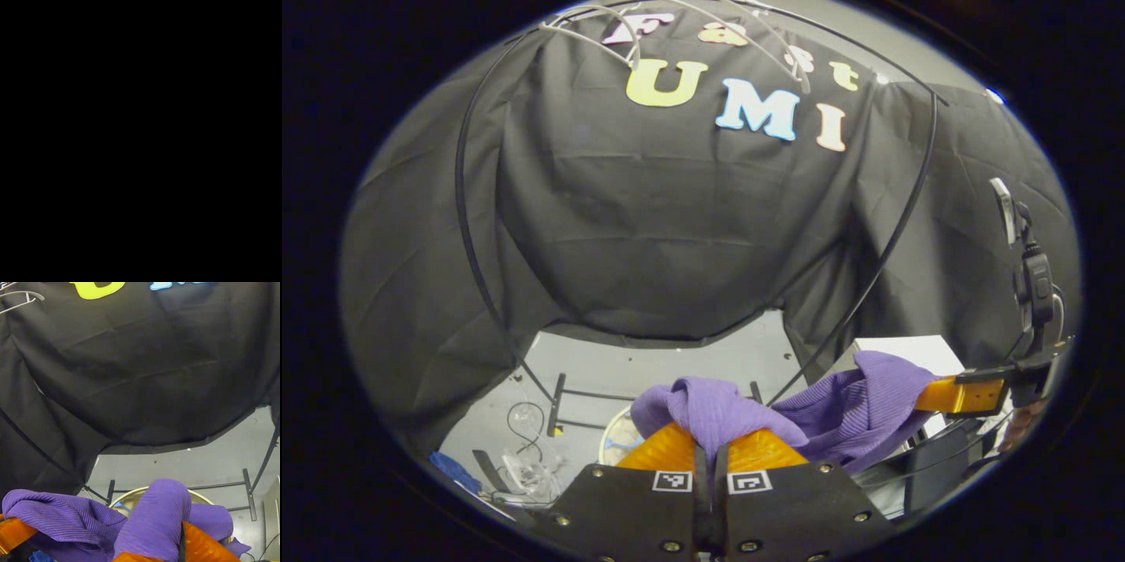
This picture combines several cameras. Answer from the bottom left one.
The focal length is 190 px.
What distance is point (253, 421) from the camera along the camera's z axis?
1.109 meters

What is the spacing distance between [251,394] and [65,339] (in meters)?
1.216

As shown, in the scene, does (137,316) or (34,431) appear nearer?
(137,316)

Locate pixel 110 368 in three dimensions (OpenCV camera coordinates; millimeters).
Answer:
(-177, -344, 984)

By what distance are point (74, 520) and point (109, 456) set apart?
46.13 inches

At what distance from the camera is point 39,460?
975 millimetres

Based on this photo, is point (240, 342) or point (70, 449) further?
point (70, 449)

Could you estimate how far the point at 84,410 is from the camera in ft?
3.814

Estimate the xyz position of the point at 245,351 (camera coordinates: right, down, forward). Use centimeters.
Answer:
(56.1, -47.7, 82.2)

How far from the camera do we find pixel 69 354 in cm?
94.7

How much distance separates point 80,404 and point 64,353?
1.273ft

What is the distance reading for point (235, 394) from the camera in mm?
993

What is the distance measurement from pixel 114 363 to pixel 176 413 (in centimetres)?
50.3

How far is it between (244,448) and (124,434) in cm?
80.4

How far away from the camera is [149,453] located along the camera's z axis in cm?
120.5

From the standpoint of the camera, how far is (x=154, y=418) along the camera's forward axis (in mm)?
1136

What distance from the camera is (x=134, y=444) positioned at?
130.5cm

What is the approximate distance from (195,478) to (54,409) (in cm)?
101.8

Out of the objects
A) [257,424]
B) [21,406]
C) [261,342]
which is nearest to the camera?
[261,342]

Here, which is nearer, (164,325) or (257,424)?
(164,325)

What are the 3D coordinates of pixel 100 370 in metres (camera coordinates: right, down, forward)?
(-0.234, -0.338, 0.994)

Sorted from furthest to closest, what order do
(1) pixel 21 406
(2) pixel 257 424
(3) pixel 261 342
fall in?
(2) pixel 257 424 > (1) pixel 21 406 > (3) pixel 261 342

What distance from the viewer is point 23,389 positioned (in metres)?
0.943
